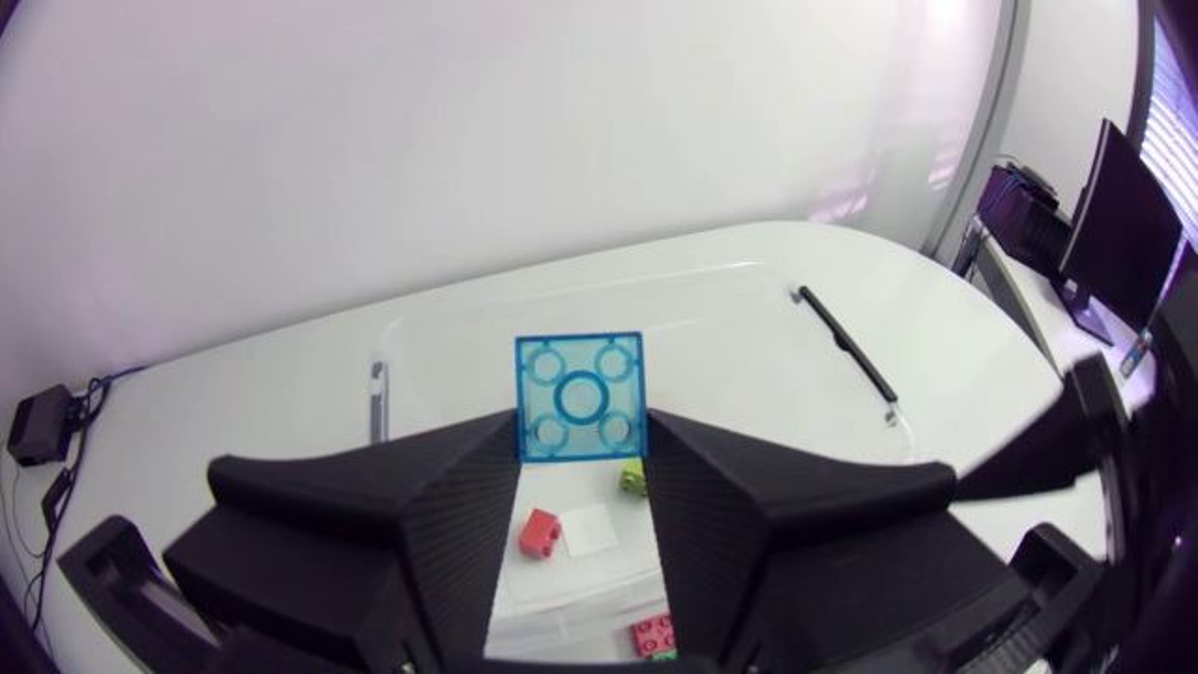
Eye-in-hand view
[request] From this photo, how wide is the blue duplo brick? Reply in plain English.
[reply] The width across the blue duplo brick works out to 1.2 inches.
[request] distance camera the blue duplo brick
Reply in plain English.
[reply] The estimated depth of the blue duplo brick from the camera is 4.0 inches.
